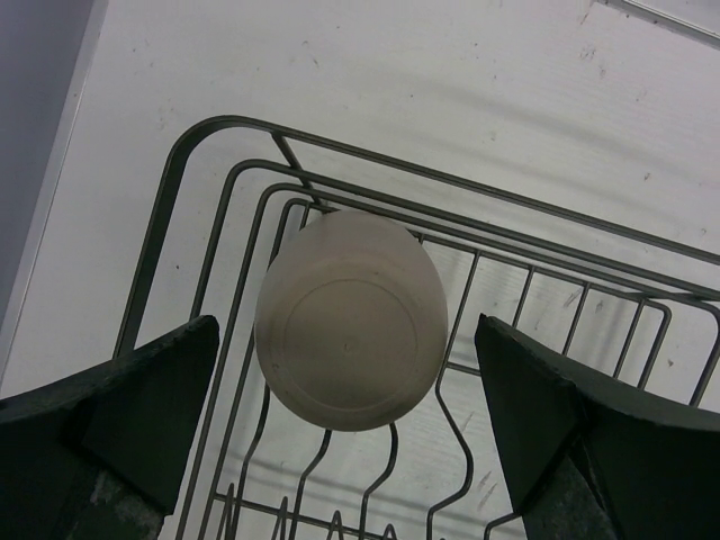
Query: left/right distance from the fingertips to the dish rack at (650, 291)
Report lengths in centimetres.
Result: It's 16.5 cm right.
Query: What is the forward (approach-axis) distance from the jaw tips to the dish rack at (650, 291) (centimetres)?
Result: I'd say 7.0 cm.
